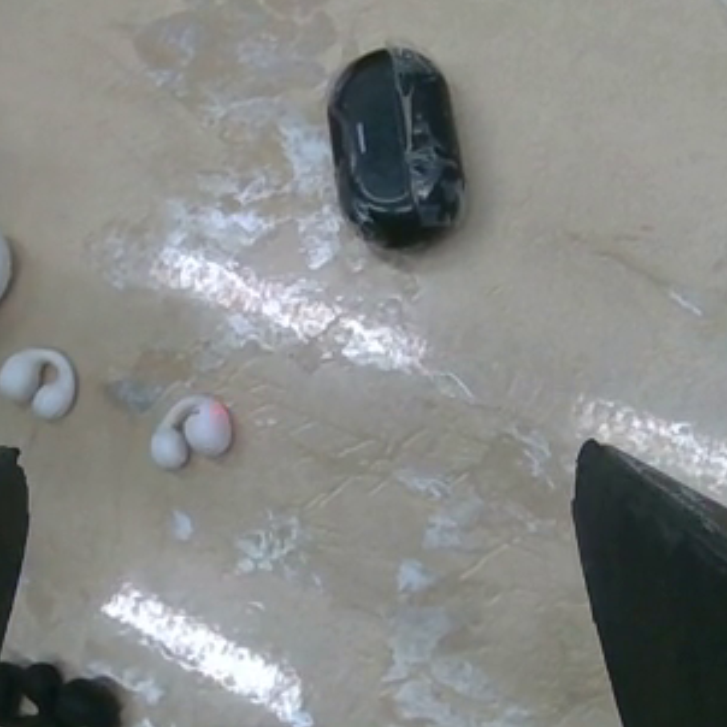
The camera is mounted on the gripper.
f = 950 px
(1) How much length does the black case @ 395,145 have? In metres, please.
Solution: close to 0.06 metres
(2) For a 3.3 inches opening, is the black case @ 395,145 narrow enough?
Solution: Yes
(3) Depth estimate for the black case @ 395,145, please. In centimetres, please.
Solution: 29 centimetres from the camera.
